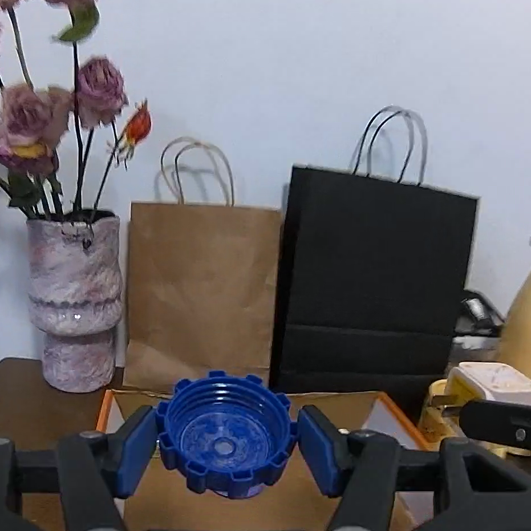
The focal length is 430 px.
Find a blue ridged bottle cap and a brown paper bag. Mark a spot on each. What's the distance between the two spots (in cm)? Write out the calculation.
Blue ridged bottle cap: at (227, 430), depth ≈ 15.2 cm
Brown paper bag: at (202, 263), depth ≈ 56.1 cm
Difference across the image ≈ 11.2 cm
Depth difference = 56.1 - 15.2 = 40.9 cm
Total distance = sqrt(difference across the image^2 + depth difference^2) = sqrt(11.2^2 + 40.9^2) = 42.4 cm
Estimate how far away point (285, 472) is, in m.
0.451
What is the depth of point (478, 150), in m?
0.574
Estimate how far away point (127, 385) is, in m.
0.598
